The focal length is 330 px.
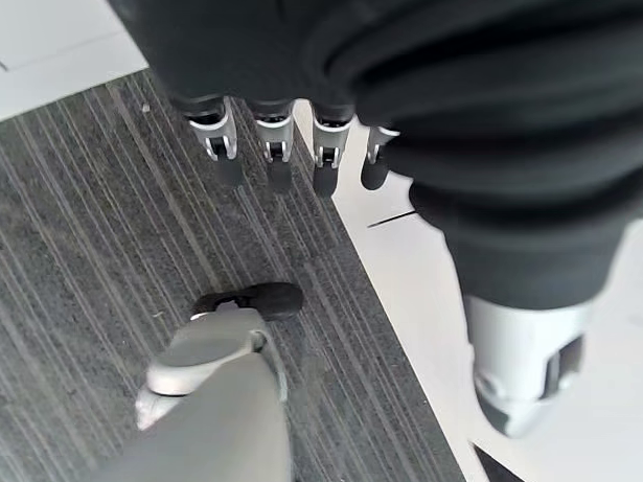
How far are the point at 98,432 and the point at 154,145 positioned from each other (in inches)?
19.20

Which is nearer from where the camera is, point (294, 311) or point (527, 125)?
point (527, 125)

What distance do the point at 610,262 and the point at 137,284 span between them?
2.032 ft

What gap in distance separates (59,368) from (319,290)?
44.4 centimetres

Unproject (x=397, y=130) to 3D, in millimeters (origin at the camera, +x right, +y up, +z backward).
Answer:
(18, 26, -78)

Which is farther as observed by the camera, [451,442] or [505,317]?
[451,442]

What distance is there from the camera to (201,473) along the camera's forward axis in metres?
0.142

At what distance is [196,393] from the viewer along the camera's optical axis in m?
0.223

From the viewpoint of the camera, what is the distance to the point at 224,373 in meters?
0.249

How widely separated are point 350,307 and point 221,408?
429mm

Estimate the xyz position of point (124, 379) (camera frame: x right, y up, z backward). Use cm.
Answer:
(-32.8, -23.2, -54.9)

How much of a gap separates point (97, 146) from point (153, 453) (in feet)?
1.845

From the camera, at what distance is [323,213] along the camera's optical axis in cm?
61.1

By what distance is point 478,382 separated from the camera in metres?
0.093

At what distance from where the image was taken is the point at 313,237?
1.988 feet

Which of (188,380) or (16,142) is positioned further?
(16,142)

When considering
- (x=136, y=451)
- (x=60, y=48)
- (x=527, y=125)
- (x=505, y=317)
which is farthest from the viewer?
(x=60, y=48)

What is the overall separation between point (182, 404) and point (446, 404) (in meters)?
0.571

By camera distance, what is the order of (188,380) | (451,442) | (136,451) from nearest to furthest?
(136,451), (188,380), (451,442)

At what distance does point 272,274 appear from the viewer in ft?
1.946

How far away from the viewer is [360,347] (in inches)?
24.03

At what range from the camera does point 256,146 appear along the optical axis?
60.1cm

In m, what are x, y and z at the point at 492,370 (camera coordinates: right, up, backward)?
(0.047, -0.036, -0.088)
